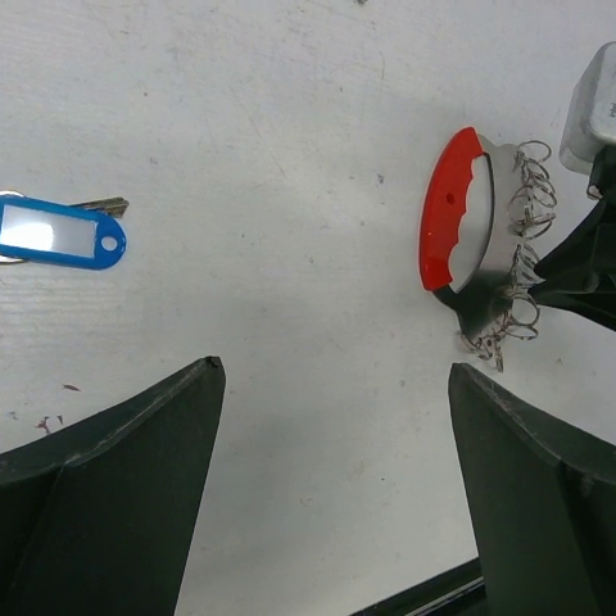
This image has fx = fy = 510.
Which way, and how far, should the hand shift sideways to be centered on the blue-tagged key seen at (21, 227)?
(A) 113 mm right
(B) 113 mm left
(B) 113 mm left
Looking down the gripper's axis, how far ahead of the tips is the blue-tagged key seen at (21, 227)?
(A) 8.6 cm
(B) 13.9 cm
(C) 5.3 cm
(C) 5.3 cm
